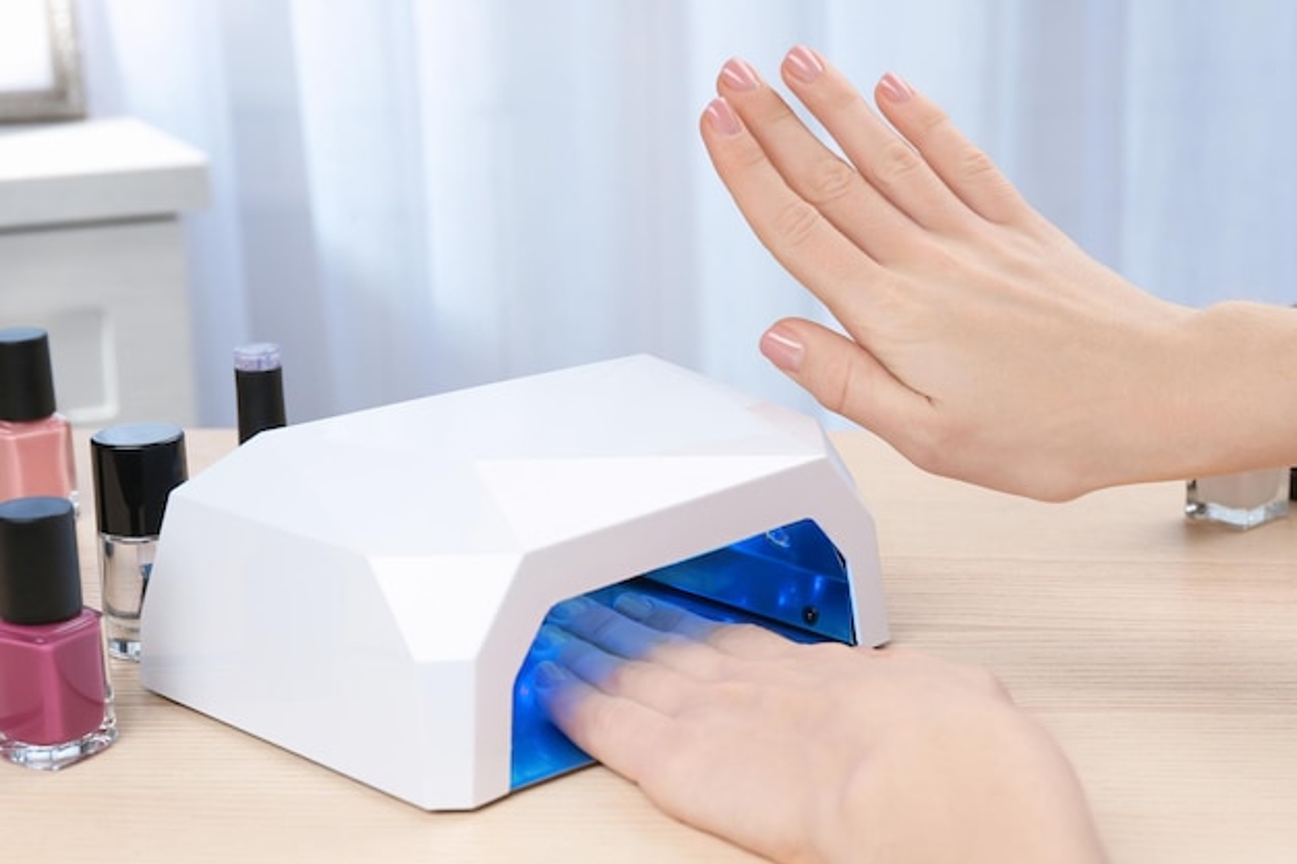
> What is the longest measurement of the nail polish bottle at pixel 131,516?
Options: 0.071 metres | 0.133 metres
0.071 metres
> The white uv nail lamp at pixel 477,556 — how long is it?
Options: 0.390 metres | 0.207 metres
0.207 metres
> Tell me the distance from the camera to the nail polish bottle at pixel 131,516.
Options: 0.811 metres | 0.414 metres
0.811 metres
